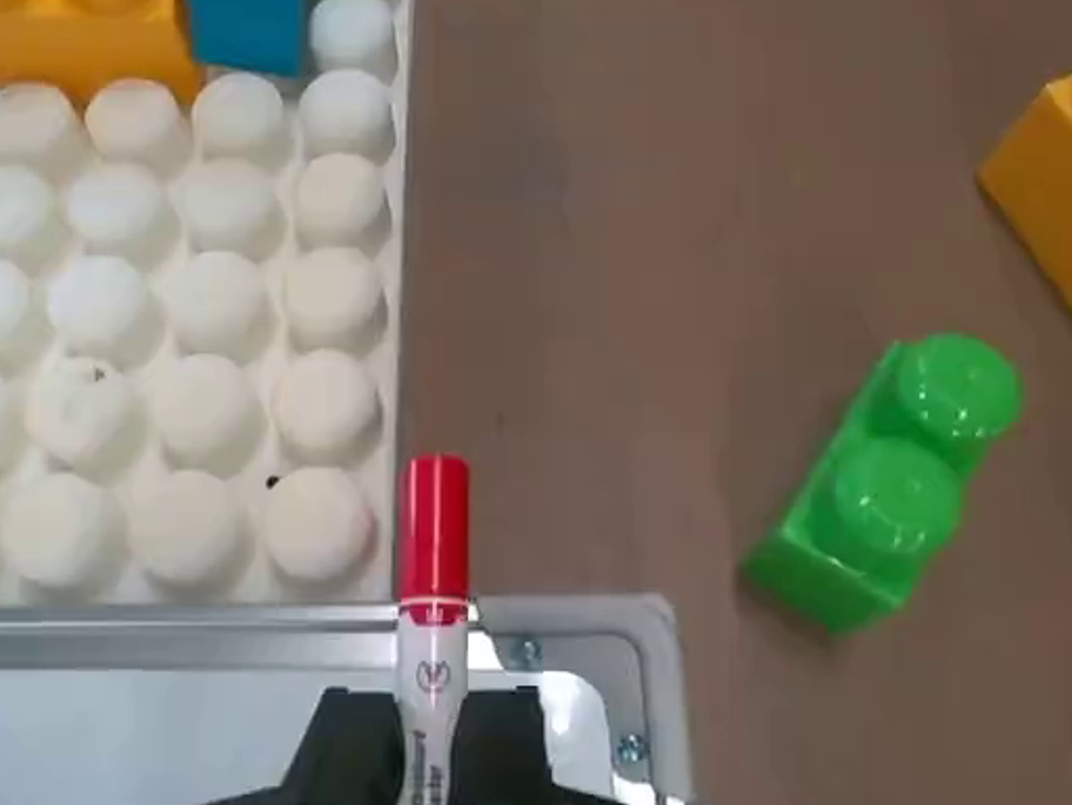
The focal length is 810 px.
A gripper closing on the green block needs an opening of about 35 mm.
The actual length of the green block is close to 78 mm.
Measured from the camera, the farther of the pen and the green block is the green block.
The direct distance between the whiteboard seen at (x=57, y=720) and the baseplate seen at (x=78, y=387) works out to 80 mm.
